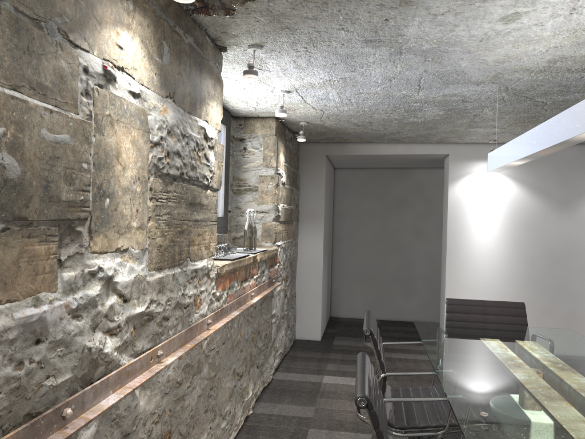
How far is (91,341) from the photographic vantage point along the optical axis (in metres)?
1.38

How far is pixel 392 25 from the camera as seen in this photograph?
216cm

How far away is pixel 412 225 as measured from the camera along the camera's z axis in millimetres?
6683

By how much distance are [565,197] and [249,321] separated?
3.65 meters

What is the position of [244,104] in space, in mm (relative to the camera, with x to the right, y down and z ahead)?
(-359, -852, 3767)

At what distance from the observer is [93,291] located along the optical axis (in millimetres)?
1381

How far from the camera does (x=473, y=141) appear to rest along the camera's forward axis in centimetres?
514

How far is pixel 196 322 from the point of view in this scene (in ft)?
7.35

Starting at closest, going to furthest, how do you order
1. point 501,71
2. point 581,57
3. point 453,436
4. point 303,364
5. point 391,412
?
point 391,412
point 581,57
point 501,71
point 453,436
point 303,364

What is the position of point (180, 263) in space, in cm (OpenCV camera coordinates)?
(-46, 18, 207)

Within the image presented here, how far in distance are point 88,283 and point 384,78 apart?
2176 mm

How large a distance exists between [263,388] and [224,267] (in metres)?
1.65

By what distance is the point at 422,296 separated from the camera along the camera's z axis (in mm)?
6660

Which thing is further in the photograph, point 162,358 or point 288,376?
point 288,376

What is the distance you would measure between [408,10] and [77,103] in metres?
1.34

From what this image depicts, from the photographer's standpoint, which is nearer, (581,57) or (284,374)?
(581,57)

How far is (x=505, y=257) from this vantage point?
17.1ft

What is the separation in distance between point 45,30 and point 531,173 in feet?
16.4

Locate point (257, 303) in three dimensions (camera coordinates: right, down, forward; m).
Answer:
(-0.24, 0.58, 3.48)

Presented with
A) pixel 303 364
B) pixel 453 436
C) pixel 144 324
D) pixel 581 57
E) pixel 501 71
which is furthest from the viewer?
pixel 303 364

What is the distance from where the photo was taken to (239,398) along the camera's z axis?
3083 mm

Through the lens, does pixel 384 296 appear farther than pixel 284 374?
Yes

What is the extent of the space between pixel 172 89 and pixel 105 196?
2.09ft
